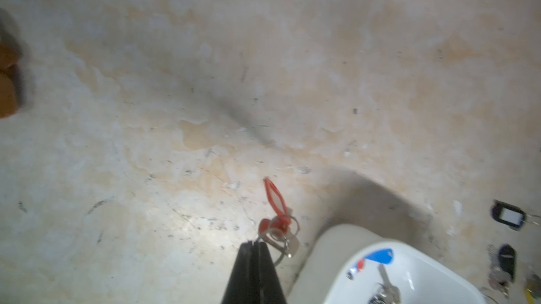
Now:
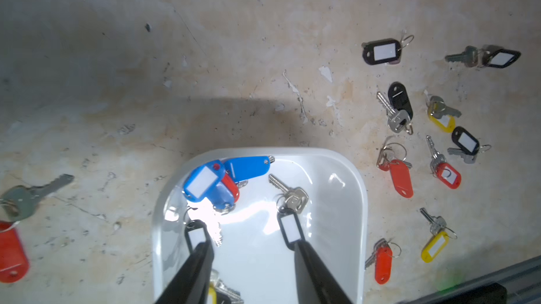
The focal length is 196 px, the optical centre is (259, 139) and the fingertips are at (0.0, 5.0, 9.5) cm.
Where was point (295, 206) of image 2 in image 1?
[389, 301]
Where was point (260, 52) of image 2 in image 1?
[417, 166]
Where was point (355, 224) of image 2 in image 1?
out of view
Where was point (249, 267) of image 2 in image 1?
out of view
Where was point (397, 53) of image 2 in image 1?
[520, 223]
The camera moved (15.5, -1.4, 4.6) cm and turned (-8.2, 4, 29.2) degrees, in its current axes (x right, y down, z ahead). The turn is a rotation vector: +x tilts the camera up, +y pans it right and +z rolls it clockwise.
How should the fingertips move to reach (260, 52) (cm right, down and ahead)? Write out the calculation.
In image 1: (417, 166)
Lens distortion: small
Corrected for the turn = (417, 166) rotated by (8.2, -4, -29.2) degrees = (385, 64)
Shift in x = 385 - 260 = 125 px
Pixels from centre = 385 - 259 = 126 px
Depth = (focal length * move right - pixels from centre * move ahead) / shift = (196 * 15.5 - 126 * 4.6) / 125 = (3038 - 579.6) / 125 = 2458.4 / 125 = 19.7 cm
Right of the camera ≈ 0.1 cm
Down from the camera ≈ -8.2 cm
From the fingertips = (right, down, depth) - fingertips = (0.1, -8.2, 19.7) - (0.0, 5.0, 9.5) = (0.1, -13.2, 10.2) cm
Would closing now pinch that exact spot? no
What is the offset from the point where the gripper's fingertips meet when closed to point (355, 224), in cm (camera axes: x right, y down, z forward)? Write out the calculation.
In image 1: out of view, so can't triangulate
Depth ≈ 16.3 cm
Right of the camera ≈ 8.0 cm
Down from the camera ≈ 6.6 cm
From the fingertips = (right, down, depth) - fingertips = (8.0, 6.6, 16.3) - (0.0, 5.0, 9.5) = (8.0, 1.6, 6.8) cm
Would closing now pinch that exact spot? no
